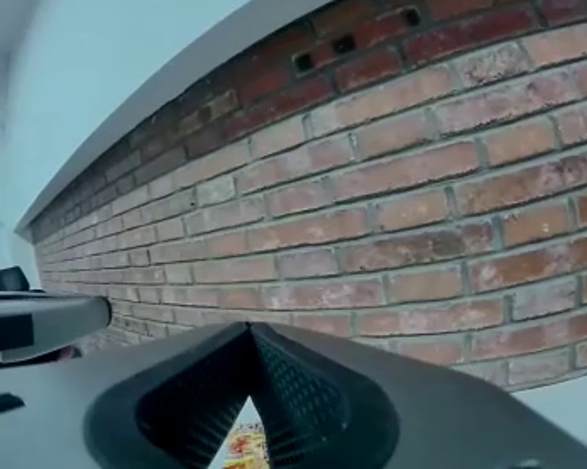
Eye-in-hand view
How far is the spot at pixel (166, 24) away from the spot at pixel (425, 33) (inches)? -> about 17.4in
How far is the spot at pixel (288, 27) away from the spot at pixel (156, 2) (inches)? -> about 10.7in
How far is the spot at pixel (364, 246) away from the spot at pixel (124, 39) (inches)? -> about 25.6in
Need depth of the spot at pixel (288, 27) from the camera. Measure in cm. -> about 39.0cm
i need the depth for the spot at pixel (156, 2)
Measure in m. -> about 0.333m
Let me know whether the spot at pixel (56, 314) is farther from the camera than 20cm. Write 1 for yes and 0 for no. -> 0
